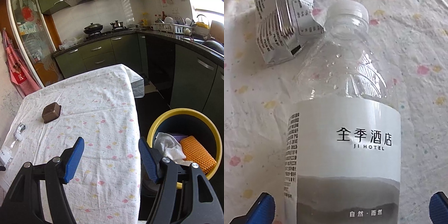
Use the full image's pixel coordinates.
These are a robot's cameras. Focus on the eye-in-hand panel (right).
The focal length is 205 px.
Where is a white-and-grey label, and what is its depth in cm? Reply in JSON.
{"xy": [342, 168], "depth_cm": 8.8}
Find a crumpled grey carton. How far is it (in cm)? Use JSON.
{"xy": [282, 25], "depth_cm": 12.8}
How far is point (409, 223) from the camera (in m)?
0.14
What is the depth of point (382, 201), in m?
0.09
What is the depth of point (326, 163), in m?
0.09
